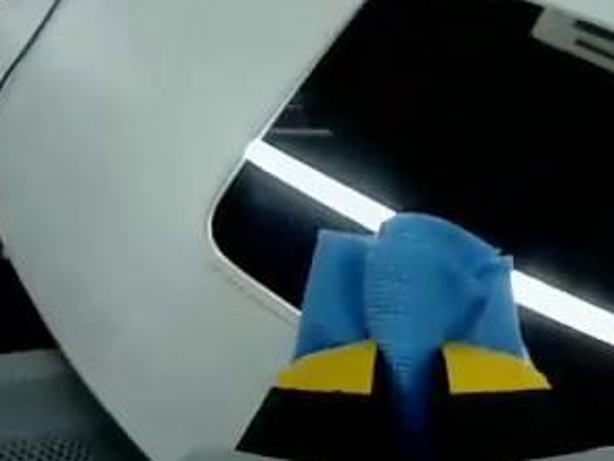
So how far is the blue cleaning cloth seen at 401,290 from the spot at 212,367 in inches?
3.4
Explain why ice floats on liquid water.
Ice floats because it is less dense than liquid water.
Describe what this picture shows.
A gripper with black and yellow fingers holds a blue cloth over a glossy black panel set in a pale surface, with a bright strip of light reflected in it.
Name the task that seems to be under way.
wiping a surface
At what distance from the camera does the spot at 210,434 appear in inches?
6.0
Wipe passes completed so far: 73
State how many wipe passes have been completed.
73 wipe passes have been completed.
For the spot at 212,367 and the blue cleaning cloth seen at 401,290, whose distance to the camera is larger?
spot at 212,367
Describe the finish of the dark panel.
smooth and glossy
What's the distance to the spot at 47,296 from the camera position in inches?
8.1
